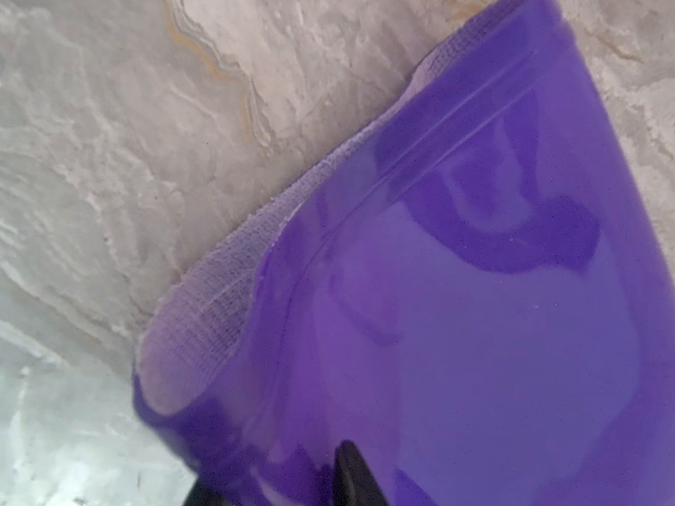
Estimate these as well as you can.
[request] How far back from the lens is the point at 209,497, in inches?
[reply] roughly 2.7 inches
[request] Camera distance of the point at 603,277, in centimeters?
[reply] roughly 19.7 centimeters
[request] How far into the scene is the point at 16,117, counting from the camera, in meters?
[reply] roughly 0.084 meters
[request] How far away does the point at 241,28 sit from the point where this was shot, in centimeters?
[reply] roughly 10.7 centimeters
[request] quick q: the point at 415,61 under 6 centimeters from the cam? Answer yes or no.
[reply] no
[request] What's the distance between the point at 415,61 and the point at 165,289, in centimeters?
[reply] roughly 10.9 centimeters
